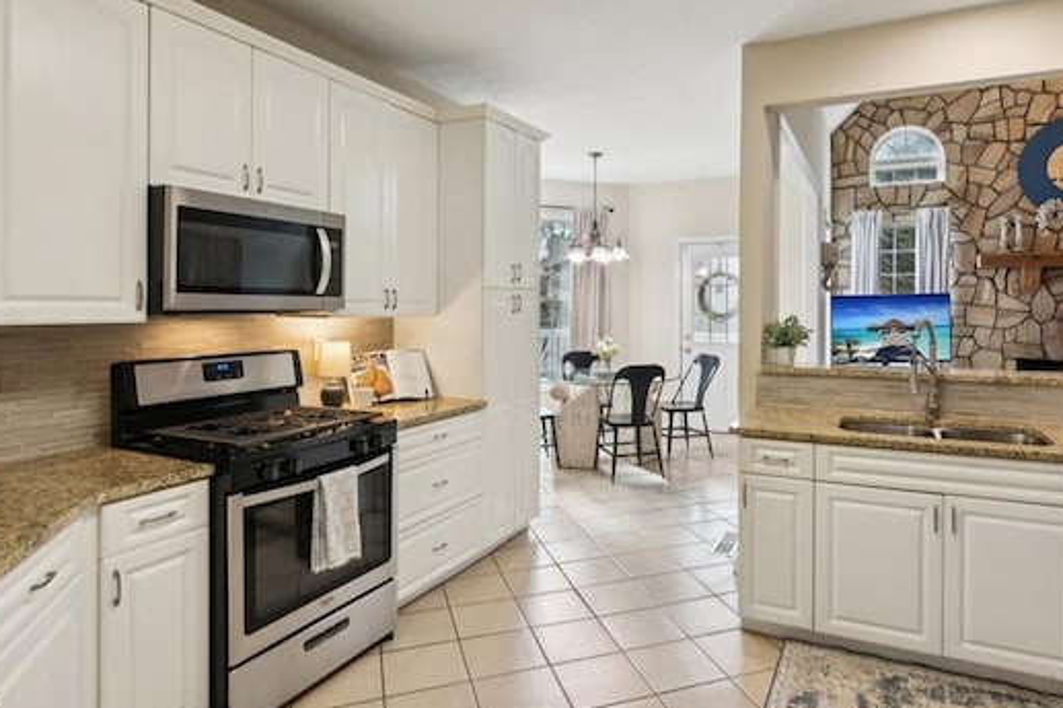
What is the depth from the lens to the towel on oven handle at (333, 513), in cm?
245.4
